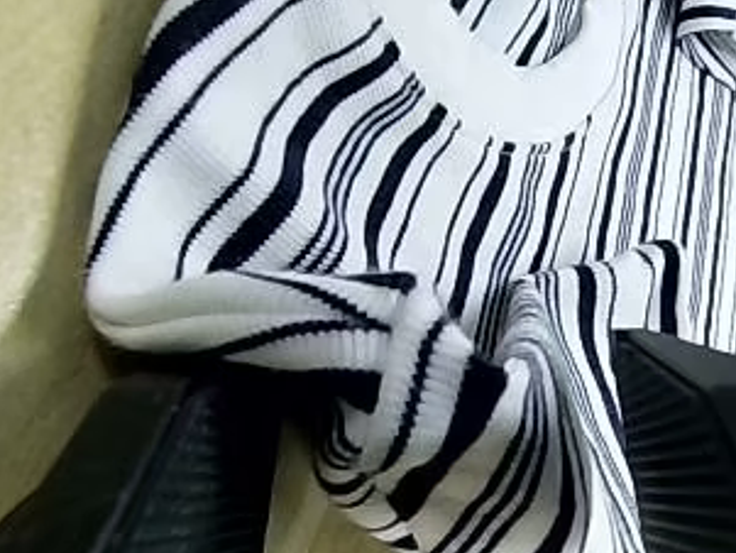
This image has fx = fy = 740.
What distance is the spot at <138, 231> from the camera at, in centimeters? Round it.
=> 9 cm
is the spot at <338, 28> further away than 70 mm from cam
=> yes
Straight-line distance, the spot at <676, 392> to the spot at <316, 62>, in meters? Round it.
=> 0.07 m
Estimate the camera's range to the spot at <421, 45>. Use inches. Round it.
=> 5 in
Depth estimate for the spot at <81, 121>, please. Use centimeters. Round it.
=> 9 cm
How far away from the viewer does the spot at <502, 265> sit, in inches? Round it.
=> 5 in
